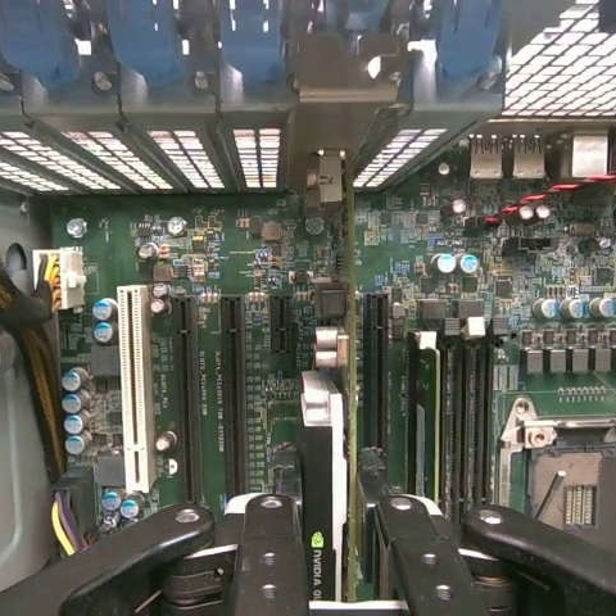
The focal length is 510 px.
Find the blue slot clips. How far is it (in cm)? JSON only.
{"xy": [250, 37], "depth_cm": 9.4}
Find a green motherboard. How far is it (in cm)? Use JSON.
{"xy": [529, 294], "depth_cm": 22.3}
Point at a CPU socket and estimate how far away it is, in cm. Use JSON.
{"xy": [584, 474], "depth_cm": 22.9}
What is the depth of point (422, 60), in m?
0.11
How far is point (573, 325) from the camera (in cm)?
22.5
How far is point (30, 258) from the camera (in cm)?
20.6
